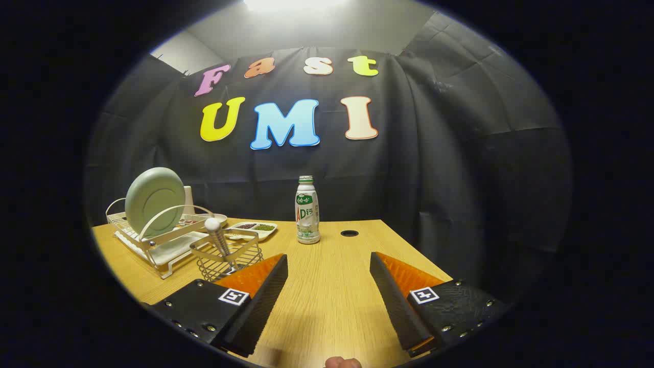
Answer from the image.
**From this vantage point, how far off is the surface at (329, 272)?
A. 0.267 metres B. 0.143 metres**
A. 0.267 metres

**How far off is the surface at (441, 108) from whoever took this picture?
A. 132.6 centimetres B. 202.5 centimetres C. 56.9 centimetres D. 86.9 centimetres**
C. 56.9 centimetres

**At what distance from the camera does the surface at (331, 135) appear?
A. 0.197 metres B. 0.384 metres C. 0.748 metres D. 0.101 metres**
C. 0.748 metres

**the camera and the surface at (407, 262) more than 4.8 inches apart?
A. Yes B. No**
A. Yes

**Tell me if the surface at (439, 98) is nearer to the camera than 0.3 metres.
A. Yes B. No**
B. No

